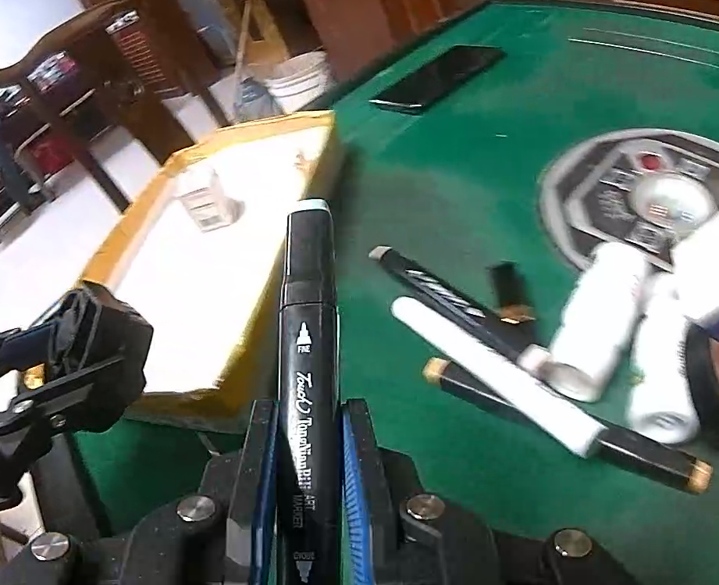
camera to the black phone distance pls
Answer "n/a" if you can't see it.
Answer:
roughly 48.3 cm
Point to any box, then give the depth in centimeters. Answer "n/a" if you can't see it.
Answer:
(219, 279), 35.2 cm
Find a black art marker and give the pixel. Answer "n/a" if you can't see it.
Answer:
(309, 427)
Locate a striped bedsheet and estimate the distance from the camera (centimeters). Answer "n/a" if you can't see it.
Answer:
n/a
